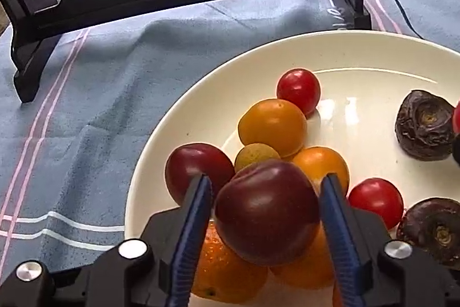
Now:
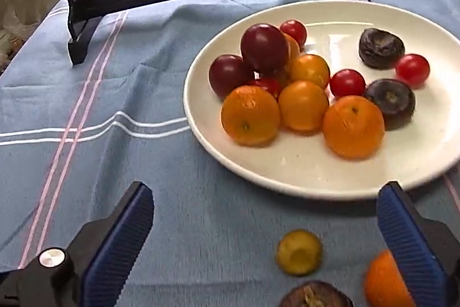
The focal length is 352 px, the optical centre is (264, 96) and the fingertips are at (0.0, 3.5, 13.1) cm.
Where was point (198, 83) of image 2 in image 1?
[150, 186]
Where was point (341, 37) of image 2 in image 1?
[369, 92]
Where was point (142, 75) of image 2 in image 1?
[88, 142]
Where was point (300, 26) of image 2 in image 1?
[310, 79]
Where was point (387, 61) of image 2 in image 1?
[435, 151]
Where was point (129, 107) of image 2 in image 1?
[67, 197]
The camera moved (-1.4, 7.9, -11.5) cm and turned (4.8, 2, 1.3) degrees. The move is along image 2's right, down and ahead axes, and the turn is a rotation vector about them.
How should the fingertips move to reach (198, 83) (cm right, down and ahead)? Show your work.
In image 1: (150, 186)
Lens distortion: small
Without the rotation = (150, 186) rotated by (-4.8, -2, -1.3) degrees = (136, 222)
Disparity in y = 222 - 83 = 139 px
Pixels from centre = 222 - 96 = 126 px
Depth = (focal length · move down - pixels from centre · move ahead) / disparity = (352 · 7.9 - 126 · (-11.5)) / 139 = (2780.8 - (-1449)) / 139 = 4229.8 / 139 = 30.4 cm
Right of the camera = (x - centre x) · depth / focal length = (198 - 264) · 30.4 / 352 = -5.7 cm
Down from the camera = (y - centre y) · depth / focal length = (83 - 96) · 30.4 / 352 = -1.1 cm
From the fingertips = (right, down, depth) - fingertips = (-5.7, -1.1, 30.4) - (0.0, 3.5, 13.1) = (-5.7, -4.6, 17.3) cm
Would the fingertips close on that exact spot? no
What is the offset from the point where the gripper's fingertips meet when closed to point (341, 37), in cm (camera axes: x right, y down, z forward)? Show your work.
In image 1: (369, 92)
Lens distortion: small
Without the rotation = (369, 92) rotated by (-4.8, -2, -1.3) degrees = (356, 119)
Disparity in y = 119 - 37 = 82 px
Pixels from centre = 119 - 96 = 23 px
Depth = (focal length · move down - pixels from centre · move ahead) / disparity = (352 · 7.9 - 23 · (-11.5)) / 82 = (2780.8 - (-264.5)) / 82 = 3045.3 / 82 = 37.1 cm
Right of the camera ≈ 8.4 cm
Down from the camera ≈ -6.4 cm
From the fingertips = (right, down, depth) - fingertips = (8.4, -6.4, 37.1) - (0.0, 3.5, 13.1) = (8.4, -9.9, 24.0) cm
Would the fingertips close on that exact spot? no
